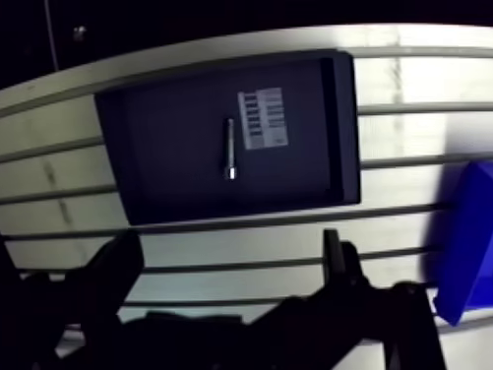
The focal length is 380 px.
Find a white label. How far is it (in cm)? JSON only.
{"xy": [261, 101], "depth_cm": 30.0}
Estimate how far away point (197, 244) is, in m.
0.37
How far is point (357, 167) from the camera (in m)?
0.30
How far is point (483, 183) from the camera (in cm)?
30.2
